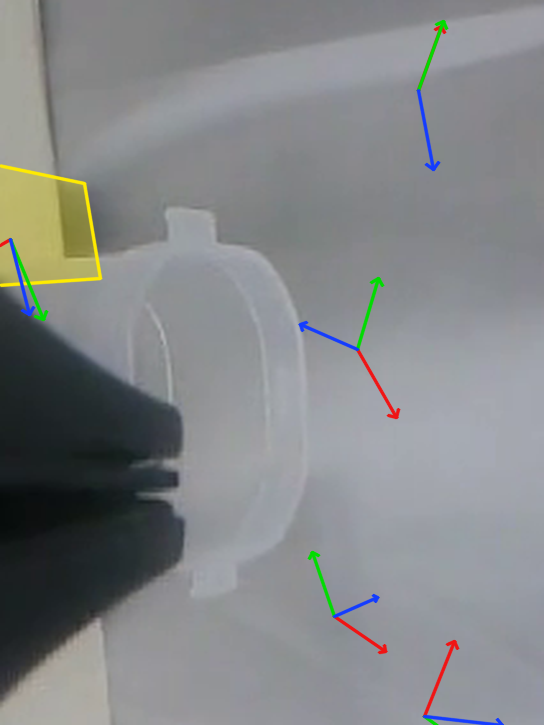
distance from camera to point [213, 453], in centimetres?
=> 33.4 cm
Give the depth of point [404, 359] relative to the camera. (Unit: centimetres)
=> 44.2 cm
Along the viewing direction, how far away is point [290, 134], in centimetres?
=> 46.0 cm
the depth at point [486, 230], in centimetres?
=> 41.9 cm
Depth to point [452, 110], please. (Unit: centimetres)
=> 42.1 cm
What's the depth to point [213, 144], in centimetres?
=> 47.8 cm
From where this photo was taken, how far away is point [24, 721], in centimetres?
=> 48.0 cm
